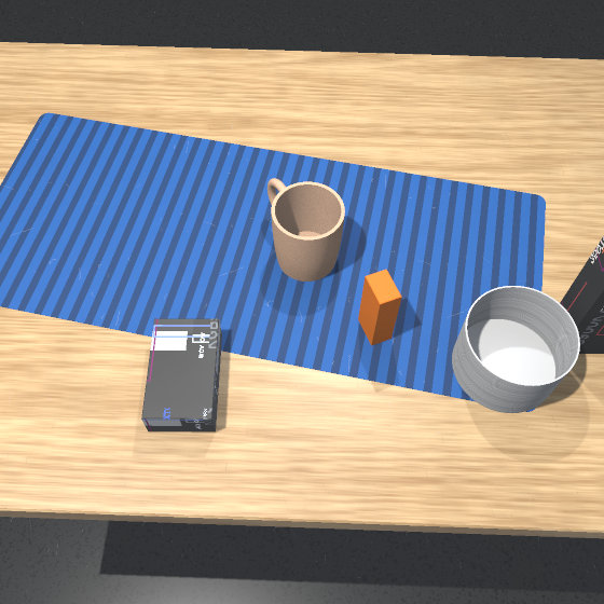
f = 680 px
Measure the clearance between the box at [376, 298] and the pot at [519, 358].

6.9 centimeters

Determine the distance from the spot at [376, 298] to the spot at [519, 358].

18.7 centimeters

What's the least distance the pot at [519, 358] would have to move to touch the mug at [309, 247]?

16.2 centimeters

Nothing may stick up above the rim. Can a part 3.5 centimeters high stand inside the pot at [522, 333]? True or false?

True

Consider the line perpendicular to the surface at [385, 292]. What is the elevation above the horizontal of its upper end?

90 deg

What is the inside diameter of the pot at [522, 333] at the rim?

11.1 centimeters

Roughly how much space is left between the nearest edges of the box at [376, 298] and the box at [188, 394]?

15.6 centimeters

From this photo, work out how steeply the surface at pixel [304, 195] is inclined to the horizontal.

89 deg

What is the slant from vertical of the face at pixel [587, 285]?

0 deg

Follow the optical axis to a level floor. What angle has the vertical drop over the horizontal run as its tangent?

59 deg

